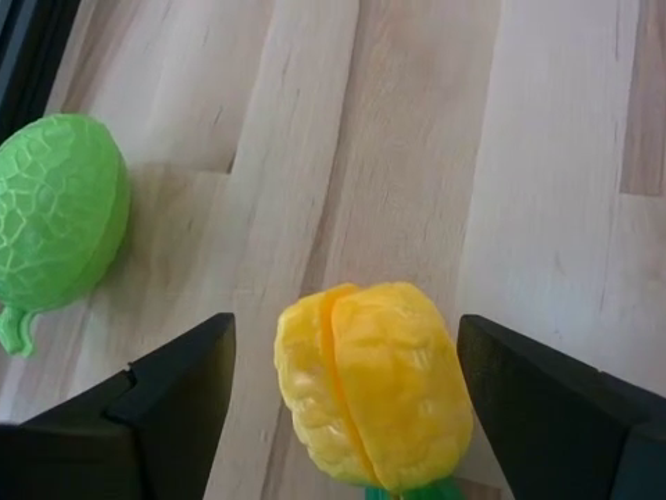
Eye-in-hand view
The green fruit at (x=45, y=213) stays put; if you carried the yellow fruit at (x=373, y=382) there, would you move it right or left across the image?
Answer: left
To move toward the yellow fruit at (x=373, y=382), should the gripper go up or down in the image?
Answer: down
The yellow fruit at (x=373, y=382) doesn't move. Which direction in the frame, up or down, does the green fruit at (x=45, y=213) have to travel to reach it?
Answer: down
